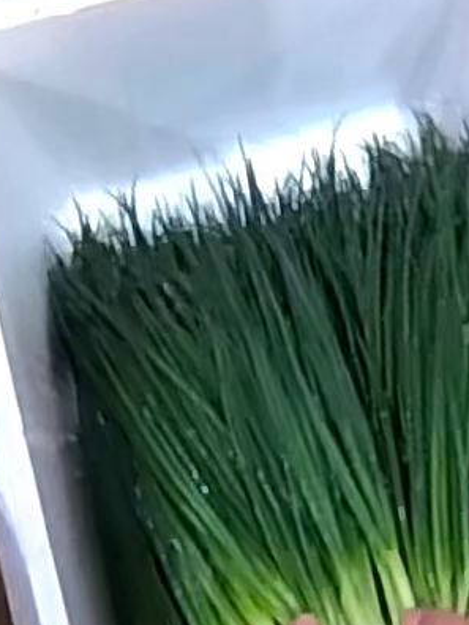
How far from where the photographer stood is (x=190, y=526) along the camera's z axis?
64.0 centimetres

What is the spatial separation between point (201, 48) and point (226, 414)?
0.289 m

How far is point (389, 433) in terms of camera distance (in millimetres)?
639

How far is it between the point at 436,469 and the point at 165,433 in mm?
178

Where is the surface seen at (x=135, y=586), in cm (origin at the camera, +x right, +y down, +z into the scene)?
(-6.5, 18.4, 69.7)

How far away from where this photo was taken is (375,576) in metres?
0.598

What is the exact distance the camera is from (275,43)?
79.3 centimetres

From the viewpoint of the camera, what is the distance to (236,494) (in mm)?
636

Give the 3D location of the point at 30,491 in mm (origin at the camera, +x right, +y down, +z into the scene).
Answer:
(-116, 103, 602)

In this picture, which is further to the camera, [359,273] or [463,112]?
[463,112]

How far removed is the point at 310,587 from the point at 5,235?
1.040 ft

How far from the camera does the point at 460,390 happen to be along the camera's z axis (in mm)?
635

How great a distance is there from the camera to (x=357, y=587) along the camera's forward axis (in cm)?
59.6

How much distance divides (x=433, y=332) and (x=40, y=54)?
1.104ft

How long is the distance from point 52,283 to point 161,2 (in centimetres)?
22.2

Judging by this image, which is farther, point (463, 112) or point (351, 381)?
point (463, 112)

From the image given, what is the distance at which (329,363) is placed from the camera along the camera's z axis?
68.1 centimetres

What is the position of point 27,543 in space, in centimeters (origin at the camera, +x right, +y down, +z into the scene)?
(-11.6, 13.1, 59.5)

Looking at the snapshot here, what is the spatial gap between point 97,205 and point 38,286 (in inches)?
5.61

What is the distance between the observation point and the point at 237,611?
609mm
